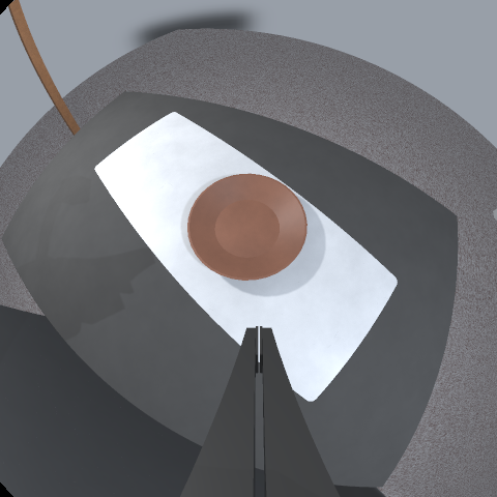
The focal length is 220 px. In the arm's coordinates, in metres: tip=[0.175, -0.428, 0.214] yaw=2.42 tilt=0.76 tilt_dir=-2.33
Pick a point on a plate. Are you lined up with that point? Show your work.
Plate: pixel (246, 227)
Going straight down, the gripper lands at: (254, 332)
Offset right in the picture ≈ -0.013 m
Offset up in the picture ≈ 0.144 m
Picture right, in the arm's axes = (cos(yaw), sin(yaw)) = (cos(2.42), sin(2.42)) = (-0.751, 0.661)
Picture up, in the arm's axes = (-sin(yaw), cos(yaw)) = (-0.661, -0.751)
Move = offset right · picture right + offset up · picture up = -0.013 · (-0.751, 0.661) + 0.144 · (-0.661, -0.751) = (-0.085, -0.117) m
New position = tip + move = (0.175, -0.428) + (-0.085, -0.117) = (0.090, -0.545) m
Distance to move = √((-0.085)² + (-0.117)²) = 0.145 m
Lined up (within 0.02 m)? 0.145 ≥ 0.02, so no
